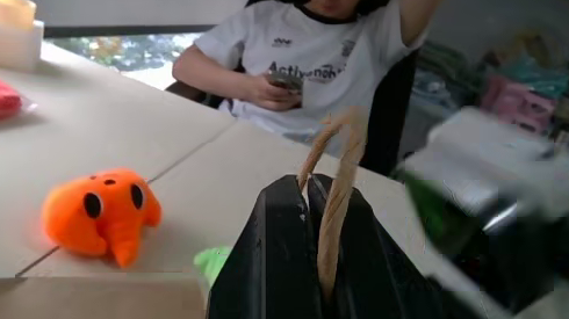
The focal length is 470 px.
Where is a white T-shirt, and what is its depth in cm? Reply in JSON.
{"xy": [340, 59], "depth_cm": 102.6}
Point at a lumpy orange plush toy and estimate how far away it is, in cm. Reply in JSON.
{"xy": [95, 216], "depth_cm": 34.5}
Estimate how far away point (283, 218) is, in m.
0.072
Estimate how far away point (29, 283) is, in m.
0.297
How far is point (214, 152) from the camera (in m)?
0.581
